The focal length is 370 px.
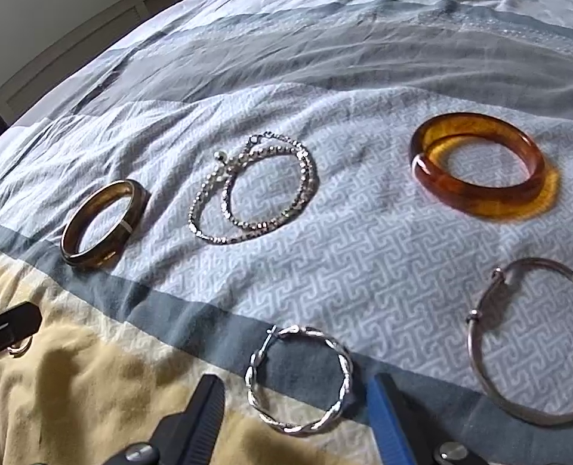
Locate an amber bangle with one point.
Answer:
(482, 171)

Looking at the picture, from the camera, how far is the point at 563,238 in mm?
131

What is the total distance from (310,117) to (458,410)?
7.53 inches

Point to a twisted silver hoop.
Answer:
(300, 387)

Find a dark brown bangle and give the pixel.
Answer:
[104,222]

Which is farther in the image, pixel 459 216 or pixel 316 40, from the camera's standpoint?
pixel 316 40

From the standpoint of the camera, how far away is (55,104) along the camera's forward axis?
0.540 metres

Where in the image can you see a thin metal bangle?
[544, 340]

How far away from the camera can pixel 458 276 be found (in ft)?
0.440

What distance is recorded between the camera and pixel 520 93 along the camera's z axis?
0.203 meters

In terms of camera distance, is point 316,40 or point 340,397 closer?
point 340,397

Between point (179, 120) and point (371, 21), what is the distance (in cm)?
23.0

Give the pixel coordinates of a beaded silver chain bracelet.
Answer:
(254,197)

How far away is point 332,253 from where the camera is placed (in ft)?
0.518

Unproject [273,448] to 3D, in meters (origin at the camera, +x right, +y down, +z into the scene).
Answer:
(-0.005, 0.074, 0.111)

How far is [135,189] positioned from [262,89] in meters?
0.127

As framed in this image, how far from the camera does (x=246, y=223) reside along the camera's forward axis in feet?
0.613

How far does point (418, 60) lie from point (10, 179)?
18.17 inches

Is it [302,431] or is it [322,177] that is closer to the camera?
[302,431]

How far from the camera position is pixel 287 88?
26.8 centimetres

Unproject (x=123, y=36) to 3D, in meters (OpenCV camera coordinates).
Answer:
(-0.699, -0.878, 1.317)

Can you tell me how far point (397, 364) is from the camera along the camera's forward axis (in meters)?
0.119
